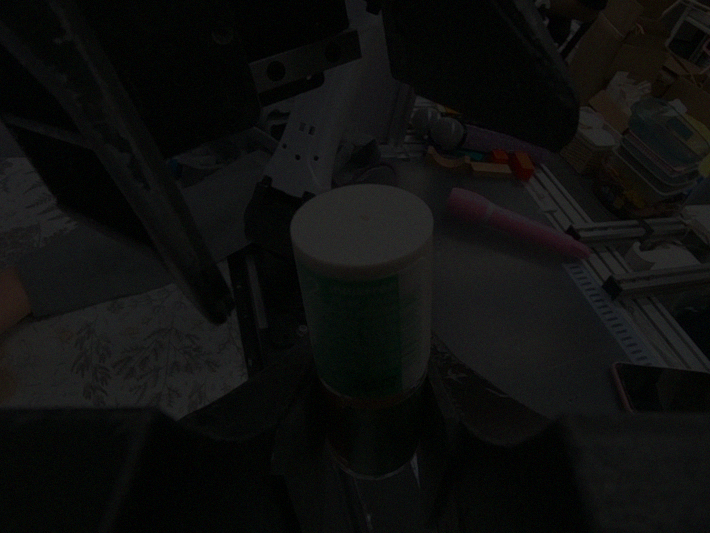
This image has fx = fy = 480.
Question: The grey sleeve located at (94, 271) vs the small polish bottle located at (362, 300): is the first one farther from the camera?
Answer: yes

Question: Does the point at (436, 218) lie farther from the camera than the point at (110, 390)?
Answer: yes

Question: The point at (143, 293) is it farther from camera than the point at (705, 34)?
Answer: no

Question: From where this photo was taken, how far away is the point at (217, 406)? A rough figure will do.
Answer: 8 cm

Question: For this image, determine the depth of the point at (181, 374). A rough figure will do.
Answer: 50 cm

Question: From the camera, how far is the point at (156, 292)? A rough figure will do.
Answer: 57 cm

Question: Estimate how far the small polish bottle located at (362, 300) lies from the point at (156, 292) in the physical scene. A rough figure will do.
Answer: 55 cm

